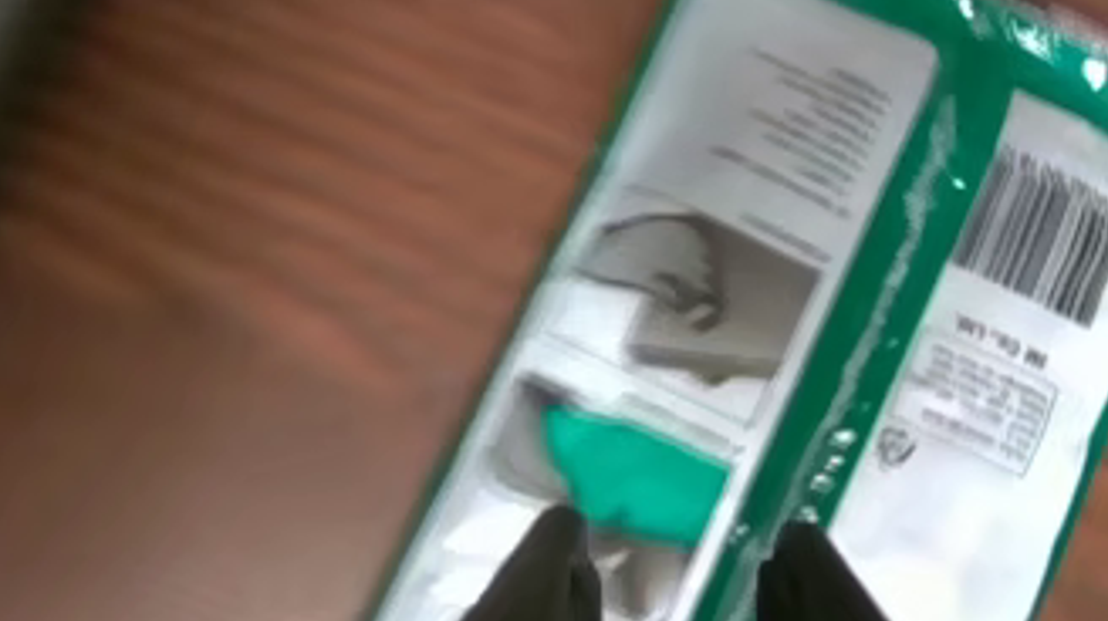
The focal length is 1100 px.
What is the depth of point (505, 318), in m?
0.256
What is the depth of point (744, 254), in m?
0.247
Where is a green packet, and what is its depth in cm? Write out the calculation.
Position in the image: (836, 318)
Edges: (515, 326), (1044, 581)
Size in pixels = sqrt((1044 - 515)**2 + (581 - 326)**2) = 587 px
Physical size ~ 13.2 cm
Depth = focal length * physical size / size in pixels = 1100 * 13.2 / 587 = 24.7 cm
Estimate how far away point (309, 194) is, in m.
0.257
